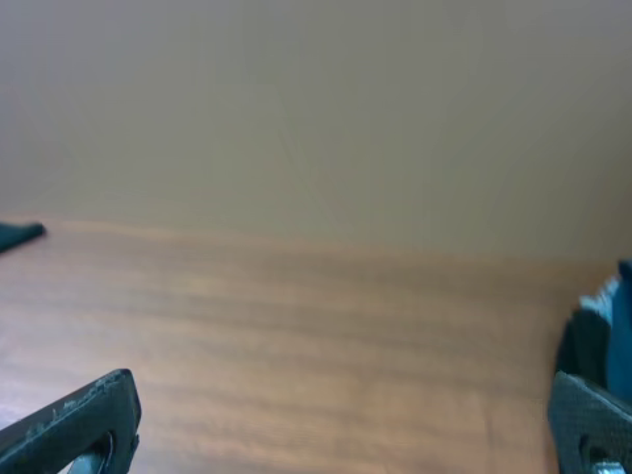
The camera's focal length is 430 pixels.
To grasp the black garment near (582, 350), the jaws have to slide right.
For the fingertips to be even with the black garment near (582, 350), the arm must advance 235 millimeters.
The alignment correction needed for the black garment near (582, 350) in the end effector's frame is 205 millimeters right and 182 millimeters down.
